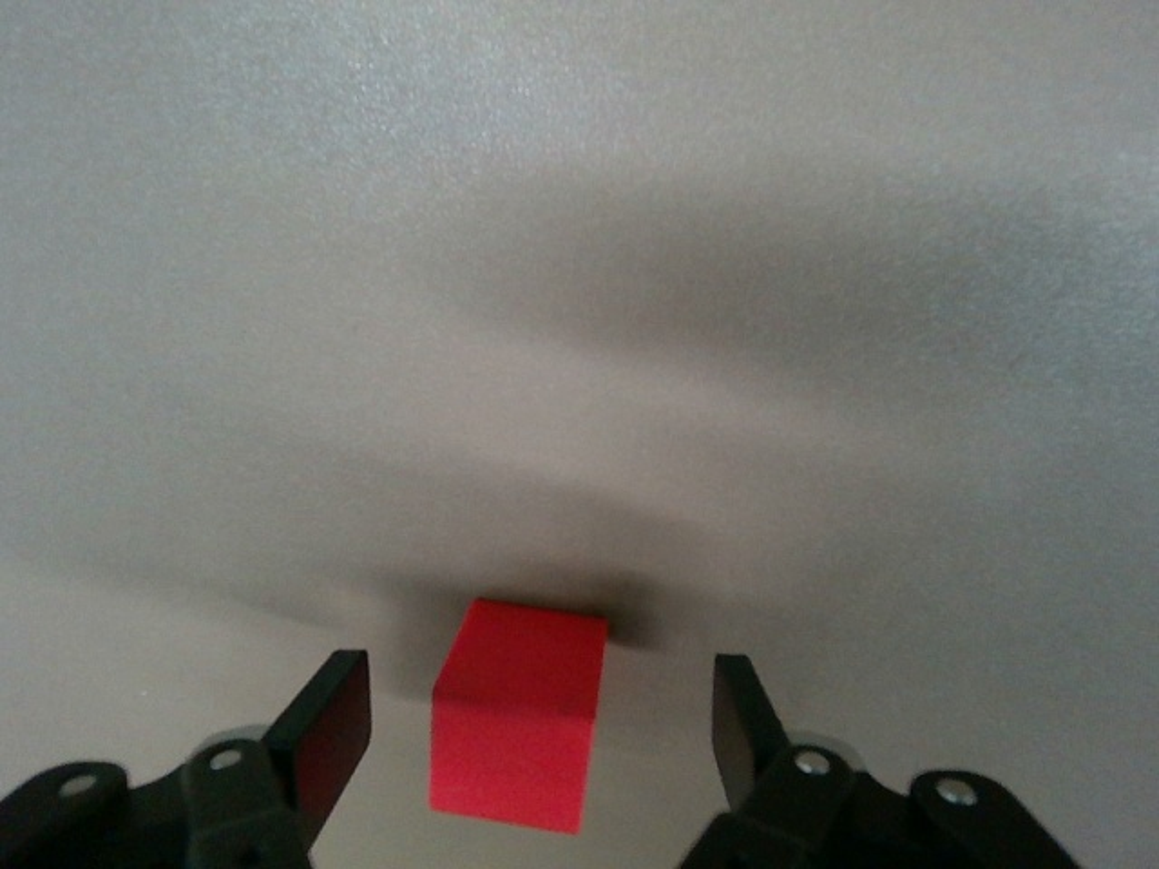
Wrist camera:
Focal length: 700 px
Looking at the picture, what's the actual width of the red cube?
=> Roughly 3.3 cm
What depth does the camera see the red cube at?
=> Roughly 13.7 cm
